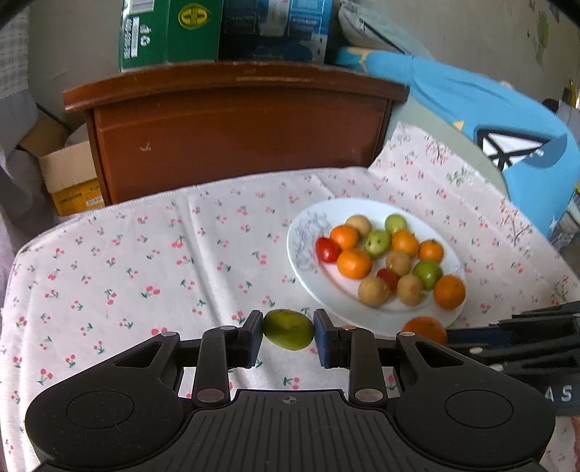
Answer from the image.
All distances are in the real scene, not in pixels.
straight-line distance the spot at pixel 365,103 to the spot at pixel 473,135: 0.175 meters
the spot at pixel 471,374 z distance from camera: 0.060 meters
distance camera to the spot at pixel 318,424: 0.051 meters
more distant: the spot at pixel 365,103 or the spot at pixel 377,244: the spot at pixel 365,103
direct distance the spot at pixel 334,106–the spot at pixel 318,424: 0.396 meters
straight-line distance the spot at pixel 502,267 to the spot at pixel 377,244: 0.201 meters
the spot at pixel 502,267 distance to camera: 0.285 meters
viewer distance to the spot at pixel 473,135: 0.286 meters
